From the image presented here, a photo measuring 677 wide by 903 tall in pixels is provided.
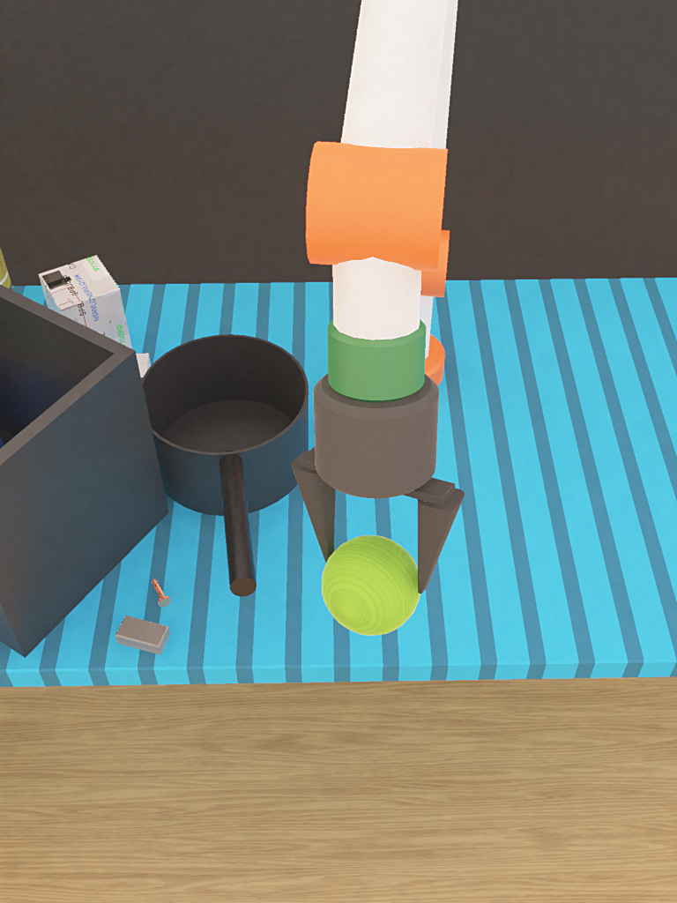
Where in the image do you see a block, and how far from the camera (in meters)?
(143, 635), 0.904 meters

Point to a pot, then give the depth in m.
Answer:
(222, 416), 1.102 m

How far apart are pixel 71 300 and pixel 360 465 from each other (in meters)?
0.60

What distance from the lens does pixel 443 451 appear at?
107.2cm

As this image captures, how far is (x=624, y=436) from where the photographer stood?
108.6cm

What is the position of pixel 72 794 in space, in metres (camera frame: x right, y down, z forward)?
(-0.427, 0.552, 1.618)

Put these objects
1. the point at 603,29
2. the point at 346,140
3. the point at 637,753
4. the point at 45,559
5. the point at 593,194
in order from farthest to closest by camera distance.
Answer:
1. the point at 637,753
2. the point at 593,194
3. the point at 603,29
4. the point at 45,559
5. the point at 346,140

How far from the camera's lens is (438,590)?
953 millimetres

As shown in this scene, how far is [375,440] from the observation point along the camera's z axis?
1.960 ft

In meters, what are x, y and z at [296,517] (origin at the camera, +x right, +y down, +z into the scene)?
(-0.042, 0.066, 1.013)

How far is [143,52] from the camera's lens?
1255 mm

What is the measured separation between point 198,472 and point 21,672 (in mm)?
241

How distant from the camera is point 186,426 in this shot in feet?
3.58

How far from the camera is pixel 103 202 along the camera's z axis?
1416 millimetres

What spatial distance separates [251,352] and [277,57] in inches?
17.18

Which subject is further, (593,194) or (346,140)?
(593,194)

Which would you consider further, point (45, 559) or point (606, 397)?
point (606, 397)

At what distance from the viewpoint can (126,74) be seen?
50.26 inches

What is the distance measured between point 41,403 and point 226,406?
20.6 centimetres
